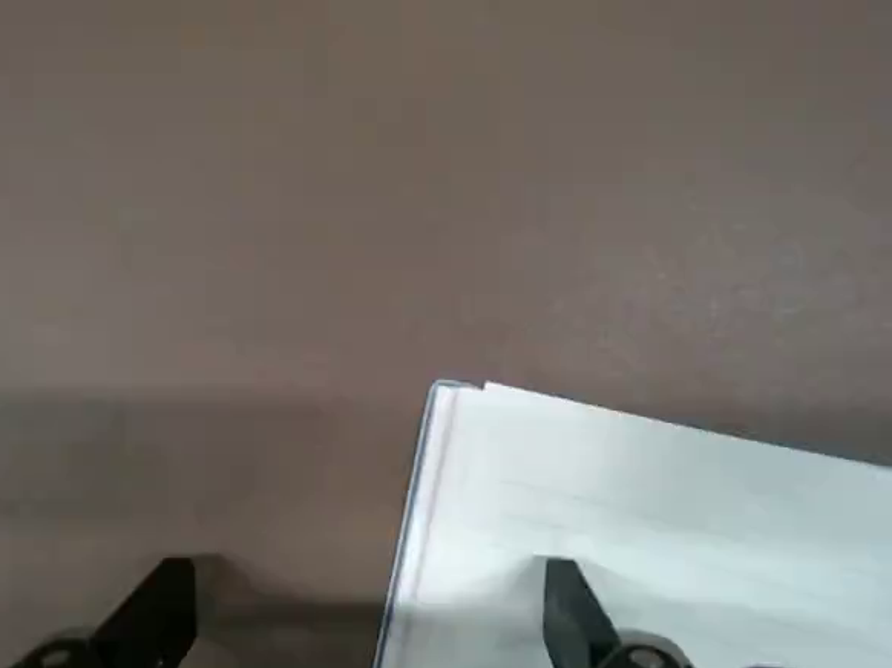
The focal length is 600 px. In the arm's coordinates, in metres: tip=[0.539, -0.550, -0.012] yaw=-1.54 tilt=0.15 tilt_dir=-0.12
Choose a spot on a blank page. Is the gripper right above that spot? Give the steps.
Blank page: at (744, 550)
Going straight down, the gripper lands at: (372, 568)
Error right in the image ~ 0.088 m
Error up in the image ~ 0.009 m
Image right, in the arm's axes = (cos(yaw), sin(yaw)) = (cos(-1.54), sin(-1.54)) = (0.031, -1.000)
Image up, in the arm's axes = (-sin(yaw), cos(yaw)) = (1.000, 0.031)
Move = error right * image right + error up * image up = 0.088 * (0.031, -1.000) + 0.009 * (1.000, 0.031) = (0.012, -0.088) m
New position = tip + move = (0.539, -0.550) + (0.012, -0.088) = (0.551, -0.638) m
Length of the move = sqrt(0.012**2 + (-0.088)**2) = 0.089 m
Lined up (within 0.02 m)? 0.089 >= 0.02, so no
